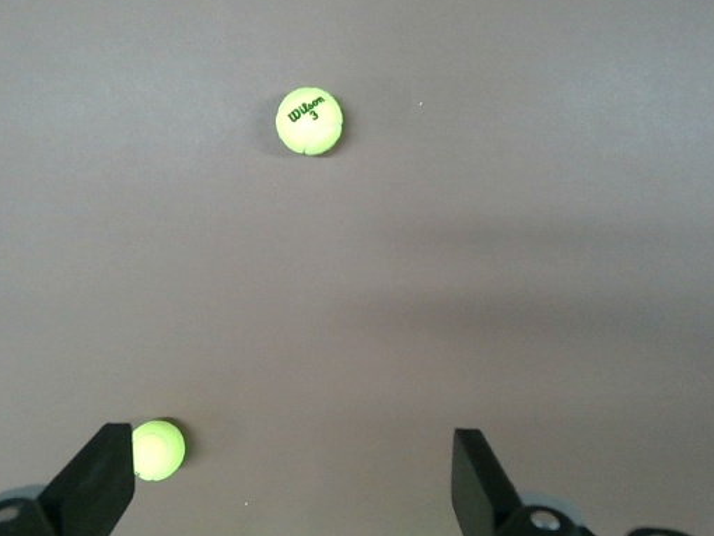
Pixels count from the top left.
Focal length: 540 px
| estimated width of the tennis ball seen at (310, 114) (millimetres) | 67 |
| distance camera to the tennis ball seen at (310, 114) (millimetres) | 536 |
